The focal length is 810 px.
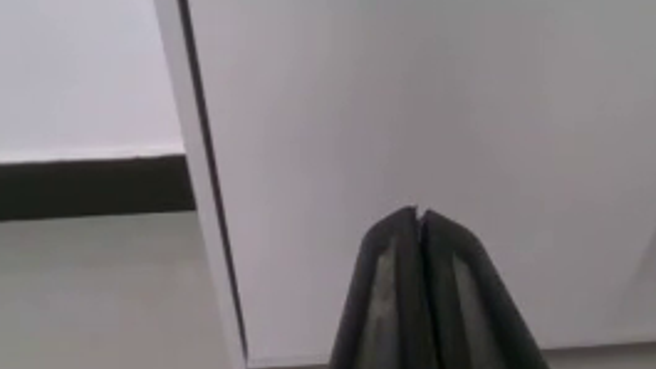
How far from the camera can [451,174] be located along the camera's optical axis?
1.112 feet

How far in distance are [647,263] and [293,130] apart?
267 mm

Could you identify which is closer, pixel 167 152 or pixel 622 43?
pixel 622 43

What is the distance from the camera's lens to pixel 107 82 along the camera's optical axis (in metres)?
0.571

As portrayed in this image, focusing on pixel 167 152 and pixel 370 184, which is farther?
pixel 167 152

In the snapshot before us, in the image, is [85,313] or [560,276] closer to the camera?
[560,276]

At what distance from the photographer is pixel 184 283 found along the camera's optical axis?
1.993ft

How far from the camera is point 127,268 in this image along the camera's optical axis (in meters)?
0.615

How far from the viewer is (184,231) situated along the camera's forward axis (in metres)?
0.639

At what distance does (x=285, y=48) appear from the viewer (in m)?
0.288

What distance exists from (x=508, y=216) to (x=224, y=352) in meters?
0.282

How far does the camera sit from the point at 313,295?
0.389m

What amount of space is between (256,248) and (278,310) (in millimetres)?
50

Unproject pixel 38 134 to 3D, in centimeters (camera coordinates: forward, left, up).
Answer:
(59.6, 20.9, 3.4)

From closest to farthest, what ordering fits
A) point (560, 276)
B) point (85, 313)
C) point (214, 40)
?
point (214, 40) → point (560, 276) → point (85, 313)

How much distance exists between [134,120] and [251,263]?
0.262m

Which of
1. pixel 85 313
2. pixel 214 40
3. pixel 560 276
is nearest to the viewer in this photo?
pixel 214 40

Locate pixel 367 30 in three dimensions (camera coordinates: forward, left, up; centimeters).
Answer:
(28.6, -1.4, 5.2)

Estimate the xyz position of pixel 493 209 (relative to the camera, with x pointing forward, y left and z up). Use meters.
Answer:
(0.357, -0.073, -0.011)

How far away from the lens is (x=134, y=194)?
24.88 inches

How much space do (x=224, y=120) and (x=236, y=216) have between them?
53 millimetres

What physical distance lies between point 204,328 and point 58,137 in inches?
6.86

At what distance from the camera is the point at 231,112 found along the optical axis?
30.5 cm
